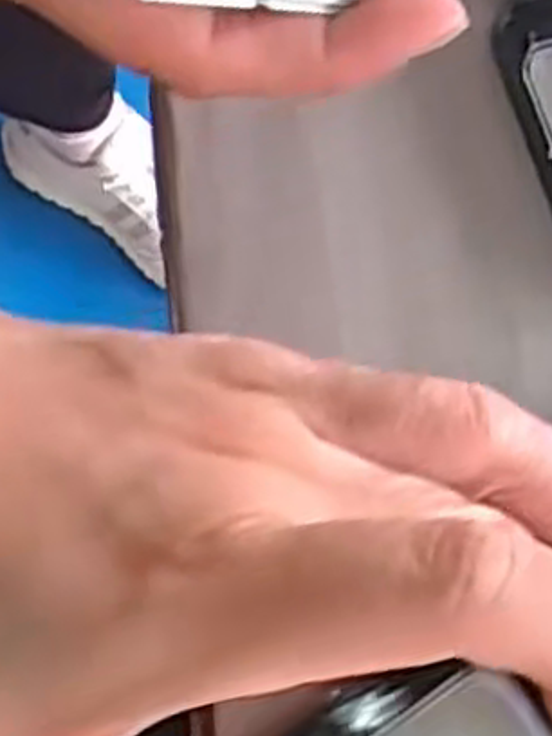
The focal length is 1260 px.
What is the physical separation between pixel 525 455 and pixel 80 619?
2.89 inches

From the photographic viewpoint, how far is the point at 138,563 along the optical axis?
0.579 feet

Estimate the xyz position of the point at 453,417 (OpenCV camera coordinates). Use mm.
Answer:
(28, 8, 199)

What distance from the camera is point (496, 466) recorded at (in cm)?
19.6

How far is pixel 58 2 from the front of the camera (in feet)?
0.638

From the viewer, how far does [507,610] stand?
0.163 metres

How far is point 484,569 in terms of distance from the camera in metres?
0.163

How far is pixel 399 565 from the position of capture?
0.165 m

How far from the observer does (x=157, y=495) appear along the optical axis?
0.182m

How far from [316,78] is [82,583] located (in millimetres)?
89

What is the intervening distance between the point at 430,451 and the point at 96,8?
87mm

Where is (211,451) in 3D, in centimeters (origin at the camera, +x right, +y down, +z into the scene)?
(-1.0, 1.3, 18.9)

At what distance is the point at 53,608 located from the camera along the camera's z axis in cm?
17.8

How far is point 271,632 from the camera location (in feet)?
0.556

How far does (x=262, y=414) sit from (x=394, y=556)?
0.041 meters

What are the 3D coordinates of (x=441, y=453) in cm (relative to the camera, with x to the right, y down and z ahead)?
(2.6, 1.3, 19.7)

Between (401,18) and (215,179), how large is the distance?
0.214ft
